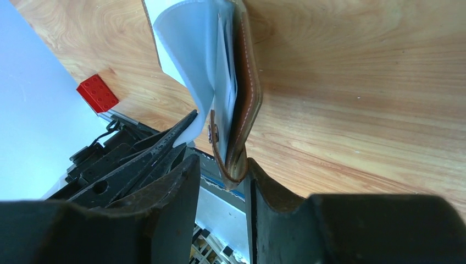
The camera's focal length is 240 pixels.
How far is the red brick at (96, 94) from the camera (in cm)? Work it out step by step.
Actual span: about 6.4 cm
Endpoints: (85, 80), (109, 109)
Span in pixels = sqrt((109 - 85)^2 + (109 - 80)^2) = 38 px
Distance = focal length * actual span / span in pixels = 240 * 6.4 / 38 = 40.4 cm
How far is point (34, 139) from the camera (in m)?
0.639
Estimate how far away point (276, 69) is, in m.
0.145
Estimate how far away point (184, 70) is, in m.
0.124
